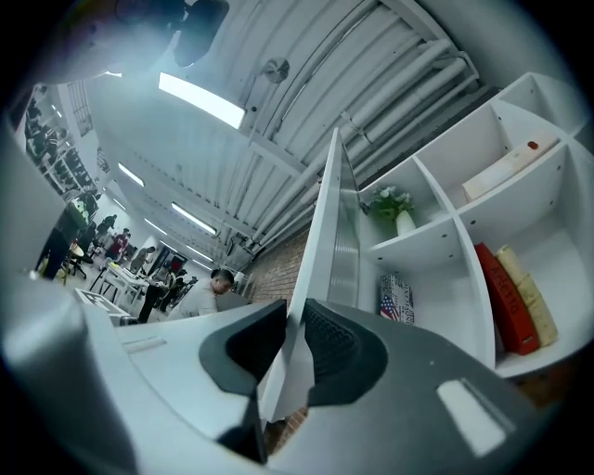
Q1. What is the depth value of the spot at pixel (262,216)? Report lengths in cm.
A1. roughly 265 centimeters

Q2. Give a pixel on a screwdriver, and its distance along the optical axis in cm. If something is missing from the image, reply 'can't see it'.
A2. can't see it

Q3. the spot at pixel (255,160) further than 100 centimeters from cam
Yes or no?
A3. yes

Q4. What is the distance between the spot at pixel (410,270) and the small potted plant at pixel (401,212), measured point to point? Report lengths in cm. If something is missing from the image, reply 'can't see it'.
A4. roughly 22 centimeters

